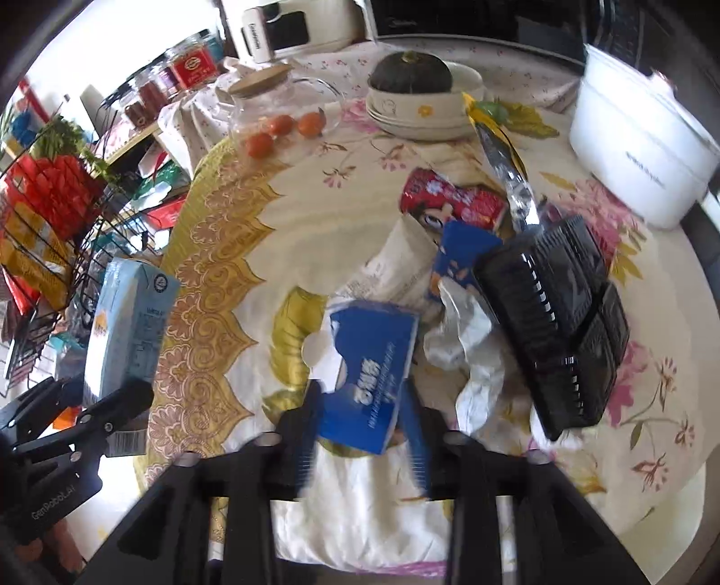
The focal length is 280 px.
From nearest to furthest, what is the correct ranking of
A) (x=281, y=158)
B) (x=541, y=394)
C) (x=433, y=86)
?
(x=541, y=394)
(x=433, y=86)
(x=281, y=158)

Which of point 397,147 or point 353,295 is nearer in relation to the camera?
point 353,295

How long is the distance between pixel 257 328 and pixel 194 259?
13.9 centimetres

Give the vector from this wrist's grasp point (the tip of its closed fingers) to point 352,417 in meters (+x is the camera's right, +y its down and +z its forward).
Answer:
(-0.007, 0.025, 0.031)

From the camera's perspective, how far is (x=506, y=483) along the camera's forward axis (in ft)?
0.201

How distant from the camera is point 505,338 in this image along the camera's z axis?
123 millimetres

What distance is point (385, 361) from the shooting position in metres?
0.163

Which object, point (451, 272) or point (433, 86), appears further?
point (433, 86)

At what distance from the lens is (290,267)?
244mm

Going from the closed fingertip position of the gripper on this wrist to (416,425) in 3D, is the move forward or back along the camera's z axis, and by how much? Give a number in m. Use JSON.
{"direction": "back", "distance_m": 0.042}

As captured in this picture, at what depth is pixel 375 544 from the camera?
0.145m

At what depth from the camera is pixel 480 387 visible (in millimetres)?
135

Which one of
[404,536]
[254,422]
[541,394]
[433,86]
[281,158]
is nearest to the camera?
[541,394]

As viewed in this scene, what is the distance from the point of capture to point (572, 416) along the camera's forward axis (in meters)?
0.104

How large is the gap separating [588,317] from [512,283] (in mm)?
49

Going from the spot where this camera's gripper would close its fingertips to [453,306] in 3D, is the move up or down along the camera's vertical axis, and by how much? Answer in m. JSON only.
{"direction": "up", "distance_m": 0.041}

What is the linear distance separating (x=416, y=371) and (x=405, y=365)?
0.111 ft

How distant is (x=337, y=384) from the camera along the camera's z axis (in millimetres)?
166

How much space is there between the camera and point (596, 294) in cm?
11.2

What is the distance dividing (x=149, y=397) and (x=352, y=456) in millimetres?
137

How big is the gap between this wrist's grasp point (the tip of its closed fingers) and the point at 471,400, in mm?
61

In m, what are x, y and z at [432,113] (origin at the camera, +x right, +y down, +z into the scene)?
(0.078, -0.224, 0.237)

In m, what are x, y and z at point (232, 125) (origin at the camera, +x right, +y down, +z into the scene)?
(-0.172, -0.254, 0.275)

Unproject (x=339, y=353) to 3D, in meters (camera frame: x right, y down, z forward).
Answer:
(-0.014, 0.023, 0.169)

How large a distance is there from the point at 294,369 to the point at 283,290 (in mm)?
72

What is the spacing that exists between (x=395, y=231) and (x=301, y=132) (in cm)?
24.8
